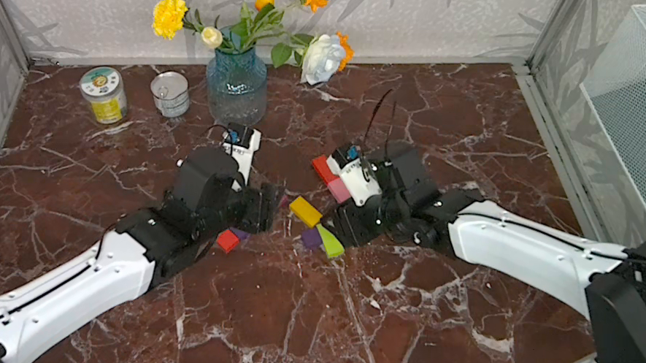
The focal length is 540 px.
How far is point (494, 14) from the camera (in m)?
1.184
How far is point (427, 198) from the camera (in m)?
0.710
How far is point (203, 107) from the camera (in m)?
1.147
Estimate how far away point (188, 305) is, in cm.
88.2
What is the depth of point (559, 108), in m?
1.198
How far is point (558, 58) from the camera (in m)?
1.203
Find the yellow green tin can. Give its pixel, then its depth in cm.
(105, 88), 107.0 cm
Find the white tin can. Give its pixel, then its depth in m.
(169, 88), 1.107 m
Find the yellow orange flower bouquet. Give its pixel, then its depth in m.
(321, 57), 0.851 m
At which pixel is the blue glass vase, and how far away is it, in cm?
(238, 82), 103.8 cm
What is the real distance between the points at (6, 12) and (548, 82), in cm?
121.6
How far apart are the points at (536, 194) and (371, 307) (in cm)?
40.5
